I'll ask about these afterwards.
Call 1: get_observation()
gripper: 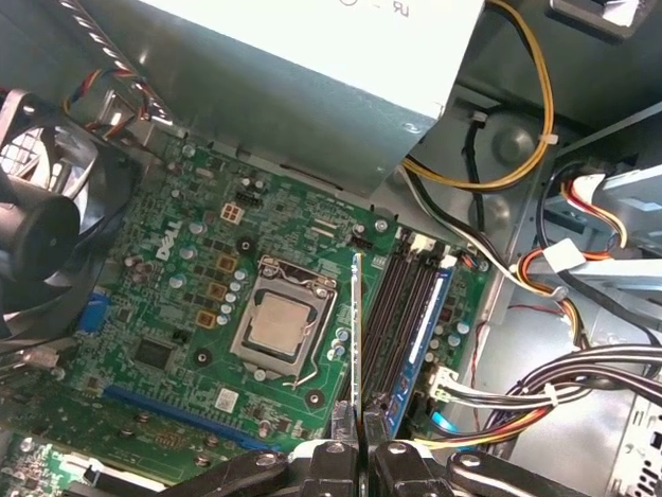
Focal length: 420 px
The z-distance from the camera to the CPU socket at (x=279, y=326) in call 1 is 26 cm.
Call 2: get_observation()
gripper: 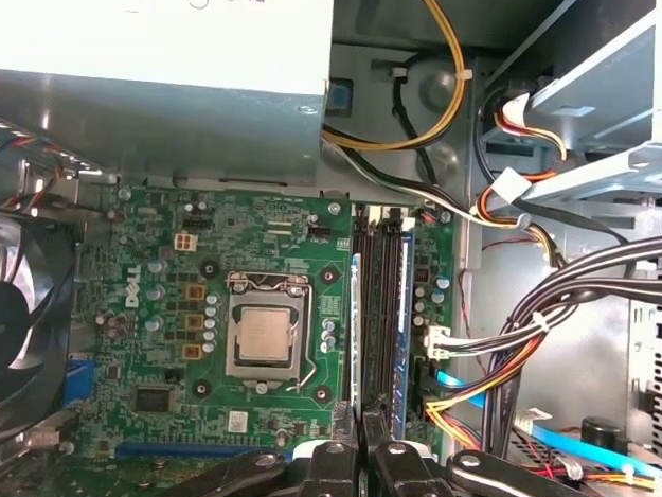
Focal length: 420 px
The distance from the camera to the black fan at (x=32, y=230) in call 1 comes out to 15 cm.
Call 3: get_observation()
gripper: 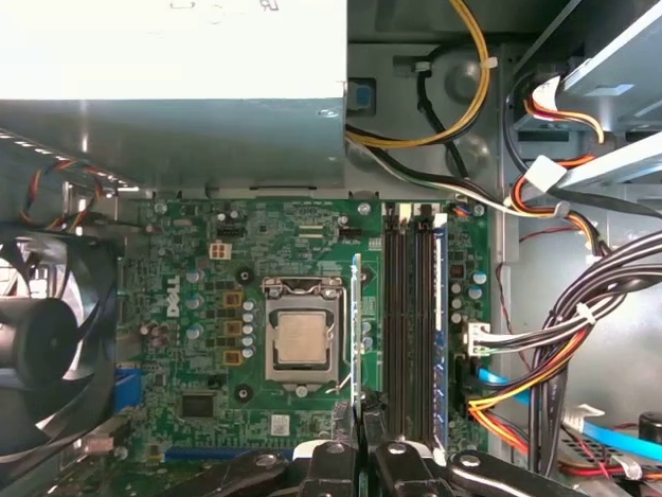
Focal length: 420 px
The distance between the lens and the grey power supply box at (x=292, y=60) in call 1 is 13 cm.
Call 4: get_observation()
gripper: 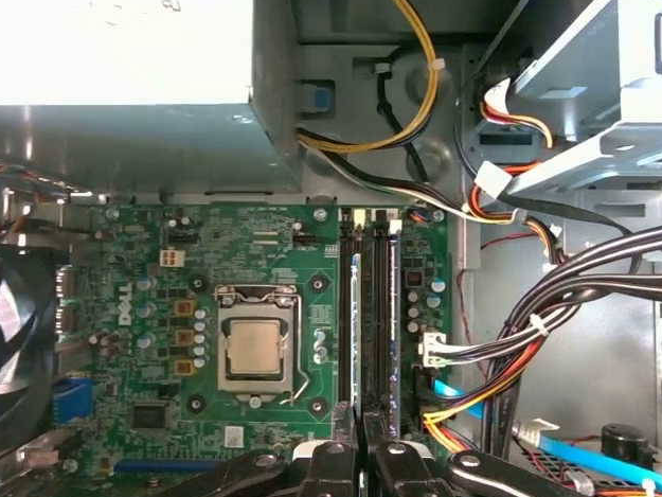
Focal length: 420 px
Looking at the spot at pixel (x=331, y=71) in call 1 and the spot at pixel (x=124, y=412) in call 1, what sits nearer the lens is the spot at pixel (x=331, y=71) in call 1.
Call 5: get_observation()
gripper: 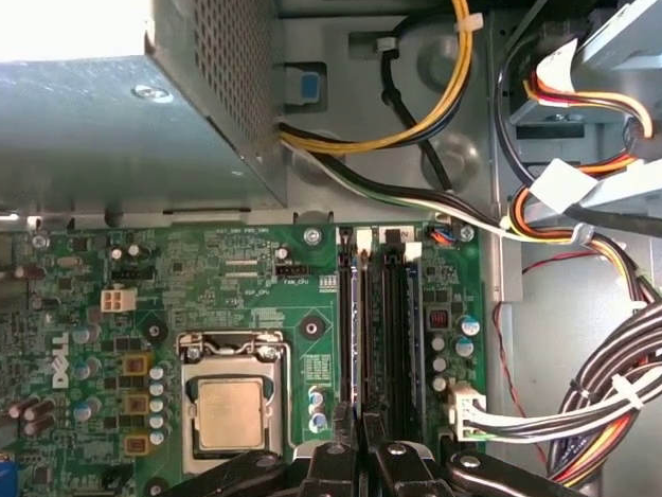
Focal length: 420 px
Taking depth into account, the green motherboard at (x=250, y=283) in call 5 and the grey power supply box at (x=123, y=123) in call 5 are 12 cm apart.
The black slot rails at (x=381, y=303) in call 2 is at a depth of 27 cm.
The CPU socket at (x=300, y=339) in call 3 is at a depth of 26 cm.
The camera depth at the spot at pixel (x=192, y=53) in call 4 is 12 cm.
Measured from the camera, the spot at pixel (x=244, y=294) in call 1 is 26 cm away.
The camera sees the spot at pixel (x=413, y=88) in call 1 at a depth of 13 cm.
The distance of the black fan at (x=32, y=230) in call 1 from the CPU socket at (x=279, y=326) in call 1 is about 14 cm.
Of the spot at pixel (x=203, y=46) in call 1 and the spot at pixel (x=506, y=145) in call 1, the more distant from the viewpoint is the spot at pixel (x=506, y=145) in call 1.
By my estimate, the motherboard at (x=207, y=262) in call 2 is 27 cm from the camera.
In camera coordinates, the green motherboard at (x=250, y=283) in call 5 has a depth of 20 cm.
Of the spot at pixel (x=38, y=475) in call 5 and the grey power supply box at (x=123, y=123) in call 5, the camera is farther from the spot at pixel (x=38, y=475) in call 5.
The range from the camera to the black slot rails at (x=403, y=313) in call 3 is 26 cm.
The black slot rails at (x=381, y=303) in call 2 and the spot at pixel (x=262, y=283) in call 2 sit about 8 cm from each other.
